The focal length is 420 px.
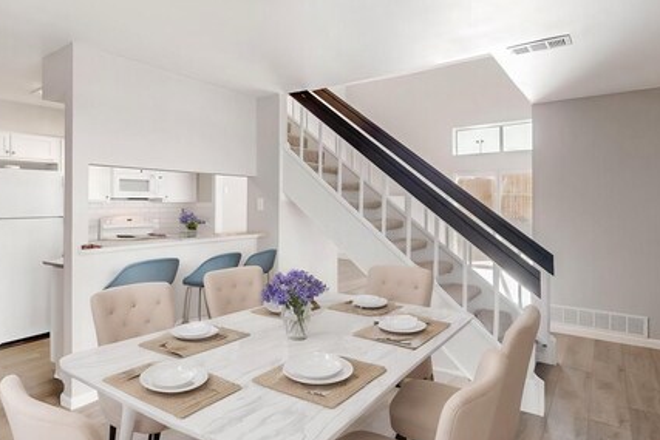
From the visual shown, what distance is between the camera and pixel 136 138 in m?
3.26

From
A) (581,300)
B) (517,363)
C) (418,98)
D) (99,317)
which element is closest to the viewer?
(517,363)

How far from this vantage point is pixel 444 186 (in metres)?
3.88

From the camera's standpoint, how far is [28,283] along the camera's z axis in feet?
13.4

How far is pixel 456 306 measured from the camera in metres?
3.13

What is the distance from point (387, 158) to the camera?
3.50 metres

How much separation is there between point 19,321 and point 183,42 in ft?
10.2

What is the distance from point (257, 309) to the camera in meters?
2.34

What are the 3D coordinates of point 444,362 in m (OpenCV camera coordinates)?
(0.90, 1.10, 3.28)

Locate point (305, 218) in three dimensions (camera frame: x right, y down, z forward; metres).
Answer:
(-0.25, -0.03, 4.50)

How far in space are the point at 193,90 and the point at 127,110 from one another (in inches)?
26.9

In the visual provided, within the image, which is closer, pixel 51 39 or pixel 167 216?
pixel 51 39

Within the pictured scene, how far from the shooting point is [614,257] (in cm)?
392

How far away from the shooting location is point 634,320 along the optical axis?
3.84 m

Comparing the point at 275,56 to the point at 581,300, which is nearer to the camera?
the point at 275,56

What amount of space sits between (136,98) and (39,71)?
3.20ft

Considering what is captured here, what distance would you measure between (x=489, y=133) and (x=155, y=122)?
488 centimetres

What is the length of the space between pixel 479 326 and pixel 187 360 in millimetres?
2005

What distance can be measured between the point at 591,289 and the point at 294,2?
12.5 feet

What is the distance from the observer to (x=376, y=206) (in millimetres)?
4254

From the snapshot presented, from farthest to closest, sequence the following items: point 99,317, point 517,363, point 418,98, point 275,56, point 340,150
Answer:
1. point 418,98
2. point 340,150
3. point 275,56
4. point 99,317
5. point 517,363

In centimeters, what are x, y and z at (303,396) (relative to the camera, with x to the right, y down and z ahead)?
(-8, 54, 131)
